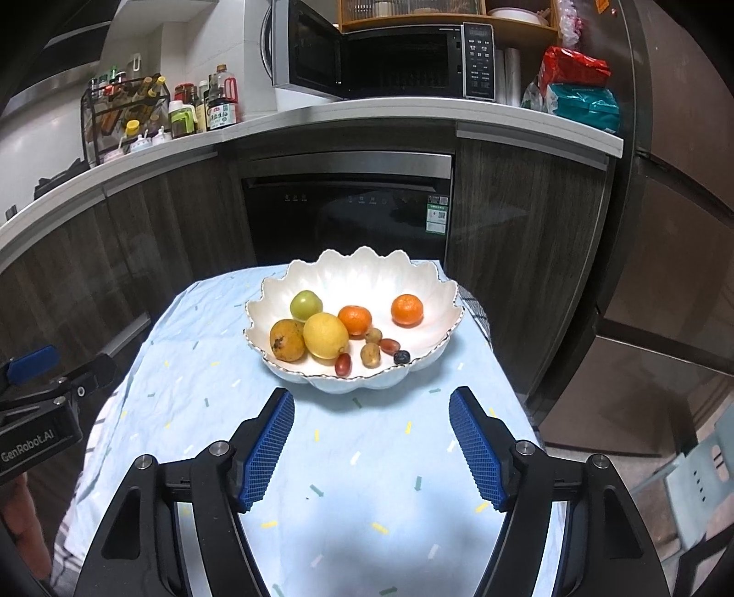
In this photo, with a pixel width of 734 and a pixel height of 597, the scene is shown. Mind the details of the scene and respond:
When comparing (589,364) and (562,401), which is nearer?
(589,364)

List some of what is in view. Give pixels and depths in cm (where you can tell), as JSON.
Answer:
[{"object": "green apple", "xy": [306, 305], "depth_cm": 39.1}, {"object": "fridge", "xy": [678, 229]}, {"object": "lemon", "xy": [325, 333], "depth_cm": 32.8}, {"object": "blueberry", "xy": [401, 357]}, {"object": "microwave", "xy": [390, 59]}, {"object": "white scalloped bowl", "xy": [367, 280], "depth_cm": 46.7}]

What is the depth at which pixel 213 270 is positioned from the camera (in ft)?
2.46

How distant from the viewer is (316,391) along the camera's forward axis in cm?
32.4

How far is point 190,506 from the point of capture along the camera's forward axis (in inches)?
7.53

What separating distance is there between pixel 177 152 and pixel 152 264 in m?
0.29

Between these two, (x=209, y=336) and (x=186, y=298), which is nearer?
(x=209, y=336)

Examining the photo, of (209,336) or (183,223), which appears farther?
(183,223)

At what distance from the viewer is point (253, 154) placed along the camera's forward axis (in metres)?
0.63

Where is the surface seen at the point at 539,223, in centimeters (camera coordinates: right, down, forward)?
(33.8, -18.7, 47.9)

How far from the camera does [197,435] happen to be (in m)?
0.26

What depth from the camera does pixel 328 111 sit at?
1.561 ft

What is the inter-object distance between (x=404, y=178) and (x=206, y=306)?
0.47m

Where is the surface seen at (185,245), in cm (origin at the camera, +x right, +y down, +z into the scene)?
(-50.3, -18.9, 62.9)

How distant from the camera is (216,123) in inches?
24.67

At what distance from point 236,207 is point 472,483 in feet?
2.89

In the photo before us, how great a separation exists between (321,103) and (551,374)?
1048mm

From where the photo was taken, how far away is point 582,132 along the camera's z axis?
1.024 ft
